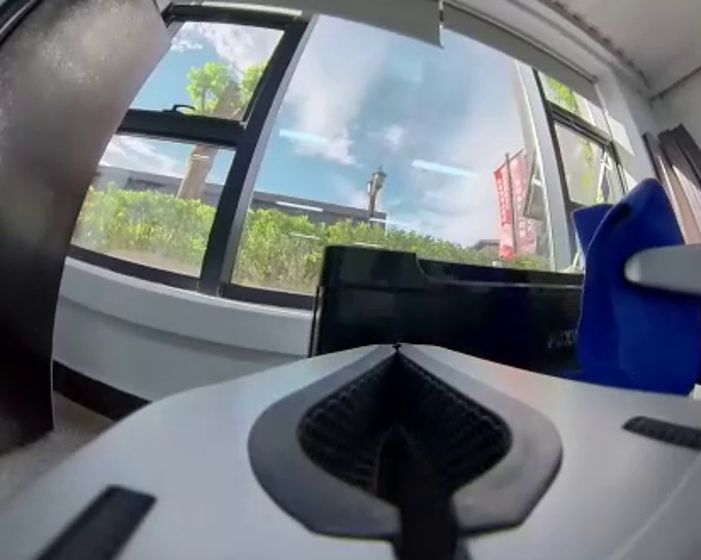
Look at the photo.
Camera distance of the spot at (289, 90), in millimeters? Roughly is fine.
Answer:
Maybe 1018 mm.
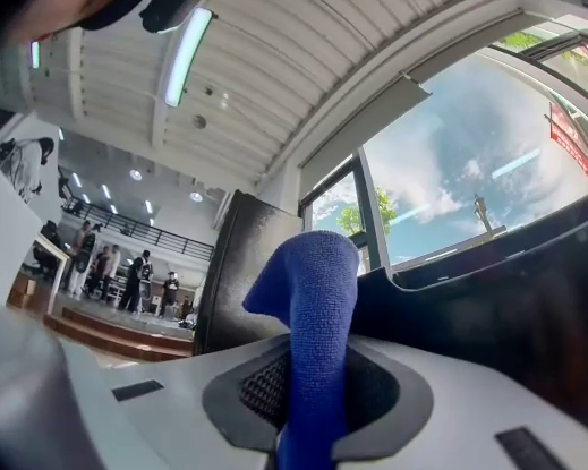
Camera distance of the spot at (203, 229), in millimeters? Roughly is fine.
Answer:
Maybe 7639 mm.
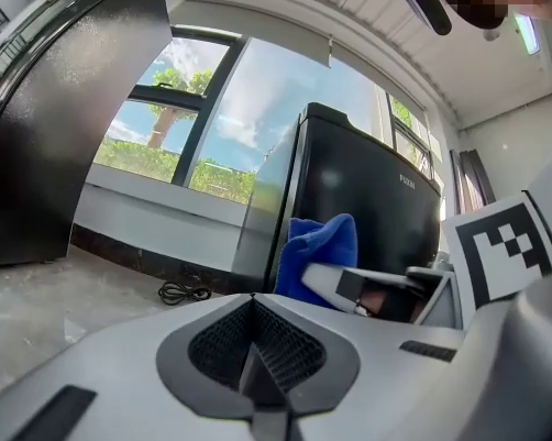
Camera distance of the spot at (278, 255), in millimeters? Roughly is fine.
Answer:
Maybe 214 mm.
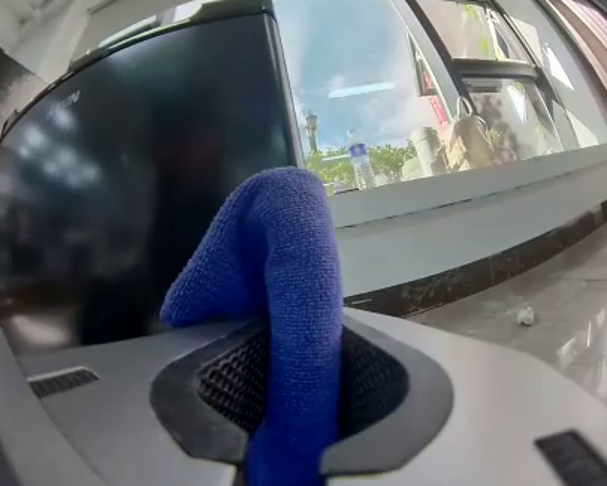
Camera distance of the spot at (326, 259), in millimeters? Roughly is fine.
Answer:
Maybe 80 mm.
